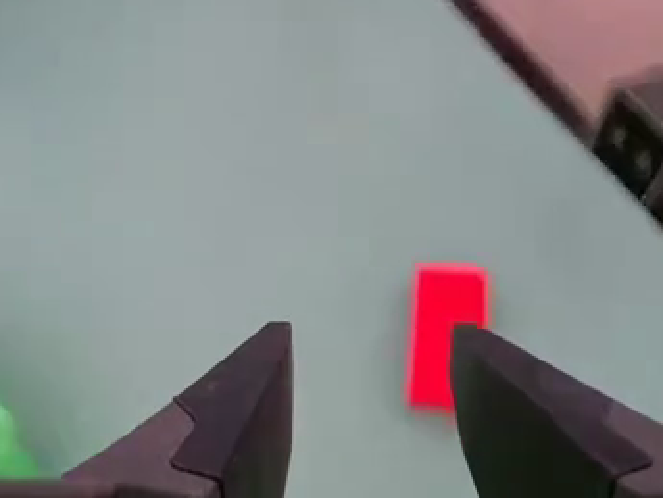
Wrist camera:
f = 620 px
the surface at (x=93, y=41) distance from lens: 427 mm
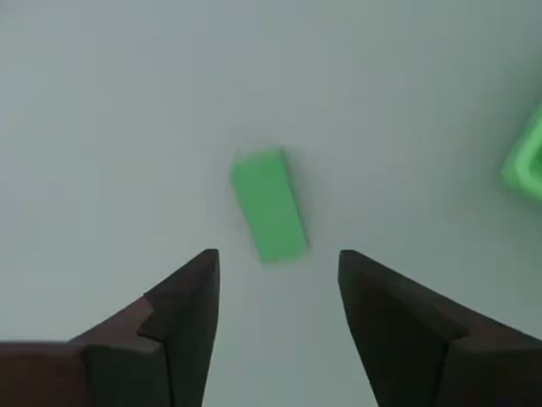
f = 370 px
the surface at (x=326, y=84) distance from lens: 220 mm
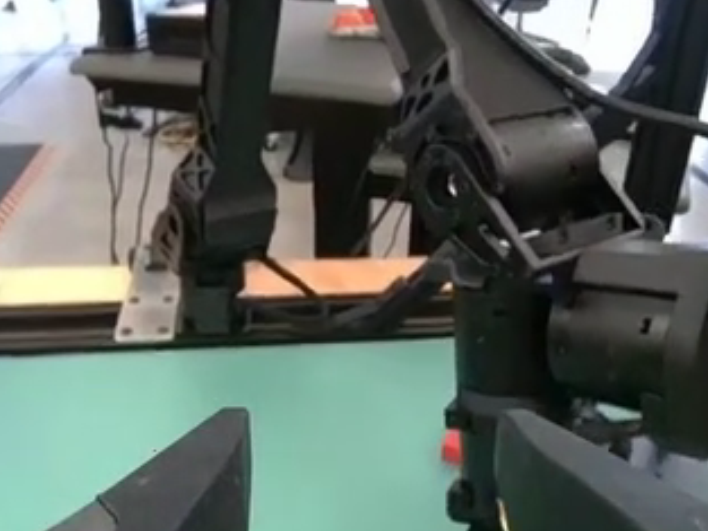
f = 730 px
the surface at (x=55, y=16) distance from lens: 5377 mm
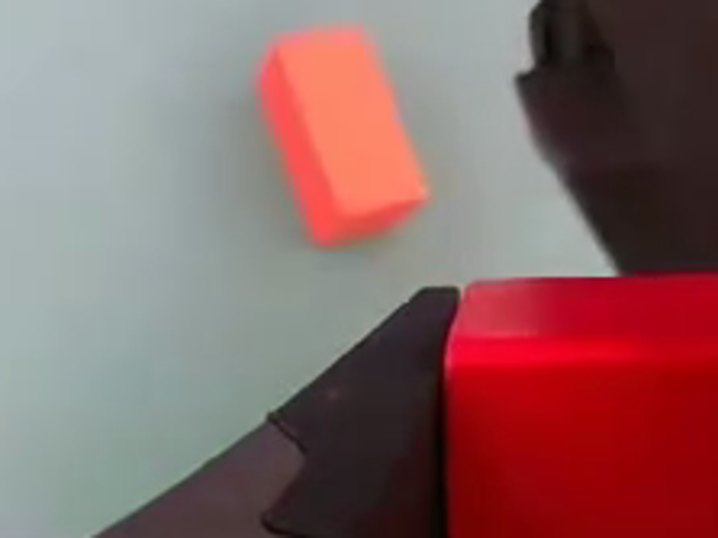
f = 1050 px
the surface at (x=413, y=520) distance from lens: 80 mm
